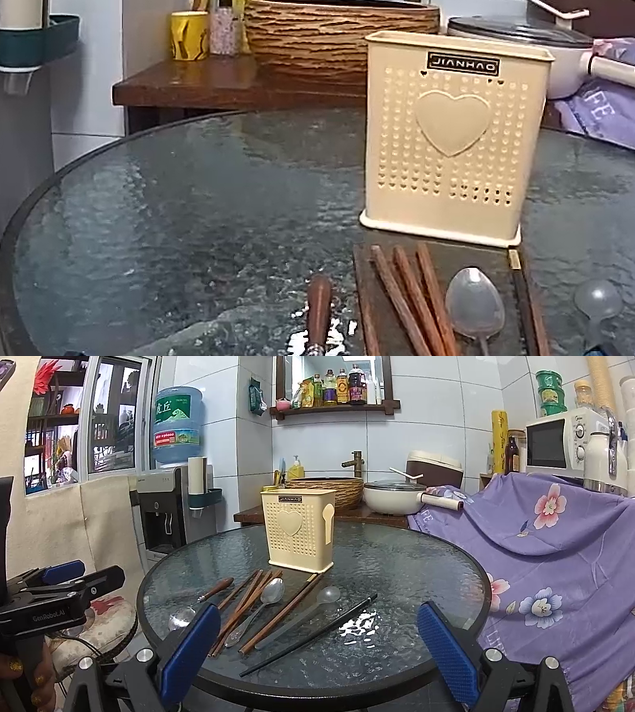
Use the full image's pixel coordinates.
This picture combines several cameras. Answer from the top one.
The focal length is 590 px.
(1) Quick check: width of the cream perforated utensil holder at <453, 142>?
Solution: Around 13.0 cm, I'd say.
(2) how far apart the wash basin at <342, 27> and the steel spoon at <480, 328>
Solution: My estimate is 73.0 cm.
(3) For my depth test, please say which of the cream perforated utensil holder at <453, 142> and the steel spoon at <480, 328> is the farther object.
Solution: The cream perforated utensil holder, by depth.
